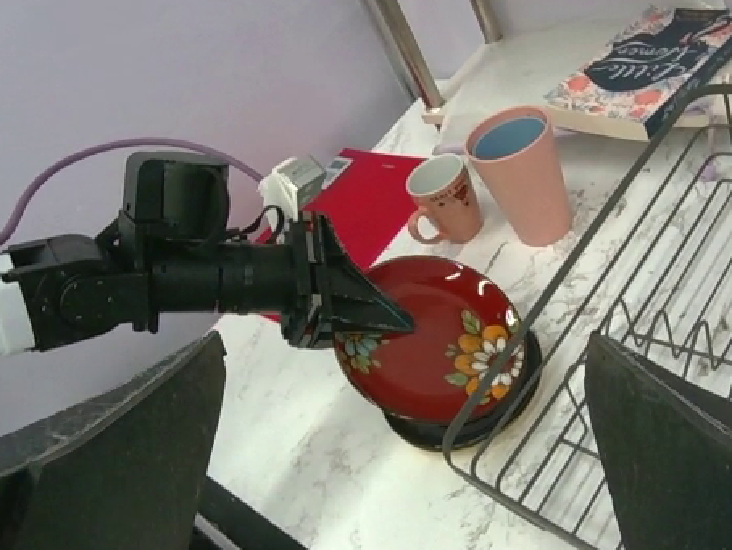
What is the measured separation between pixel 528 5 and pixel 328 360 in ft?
1.817

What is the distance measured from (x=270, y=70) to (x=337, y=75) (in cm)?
12.5

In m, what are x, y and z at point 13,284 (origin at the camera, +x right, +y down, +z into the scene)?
(-0.219, 0.006, 0.408)

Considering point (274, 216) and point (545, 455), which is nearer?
point (545, 455)

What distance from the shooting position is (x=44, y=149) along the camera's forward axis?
0.743 meters

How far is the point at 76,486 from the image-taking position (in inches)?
3.42

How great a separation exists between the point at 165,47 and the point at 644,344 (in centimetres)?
66.9

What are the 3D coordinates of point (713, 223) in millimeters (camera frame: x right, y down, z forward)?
(324, -48, 562)

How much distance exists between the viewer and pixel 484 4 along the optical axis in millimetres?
868

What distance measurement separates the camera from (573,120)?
63.8 cm

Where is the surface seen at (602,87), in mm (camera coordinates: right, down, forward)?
(247, -195, 637)

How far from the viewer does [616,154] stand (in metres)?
0.699

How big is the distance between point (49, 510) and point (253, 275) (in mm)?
407

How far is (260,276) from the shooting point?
0.486m

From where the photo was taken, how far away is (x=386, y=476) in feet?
1.805

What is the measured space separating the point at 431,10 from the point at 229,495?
0.748 metres

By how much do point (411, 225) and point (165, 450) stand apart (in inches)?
22.46

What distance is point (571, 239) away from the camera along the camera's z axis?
0.640 meters

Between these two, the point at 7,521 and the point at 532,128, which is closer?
the point at 7,521

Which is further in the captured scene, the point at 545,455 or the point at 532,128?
the point at 532,128

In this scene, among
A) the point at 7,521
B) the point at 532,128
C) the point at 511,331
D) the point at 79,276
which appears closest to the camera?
the point at 7,521

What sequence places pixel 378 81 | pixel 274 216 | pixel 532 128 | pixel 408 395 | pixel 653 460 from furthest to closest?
1. pixel 378 81
2. pixel 532 128
3. pixel 274 216
4. pixel 408 395
5. pixel 653 460

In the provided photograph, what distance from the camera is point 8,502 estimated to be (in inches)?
2.88
